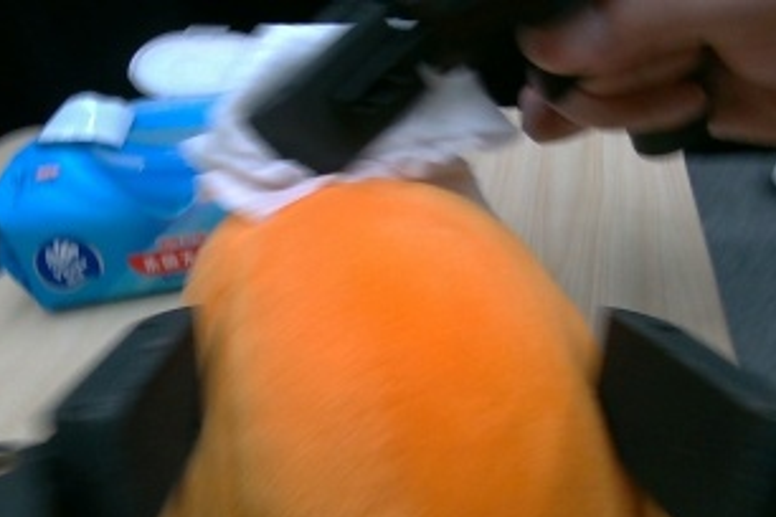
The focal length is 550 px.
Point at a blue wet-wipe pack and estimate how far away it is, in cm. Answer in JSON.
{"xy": [105, 221], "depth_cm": 26.5}
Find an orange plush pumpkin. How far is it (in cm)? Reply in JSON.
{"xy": [407, 480], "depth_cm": 6.8}
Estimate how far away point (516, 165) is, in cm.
34.4
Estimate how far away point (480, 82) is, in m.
0.137
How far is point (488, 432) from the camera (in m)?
0.072
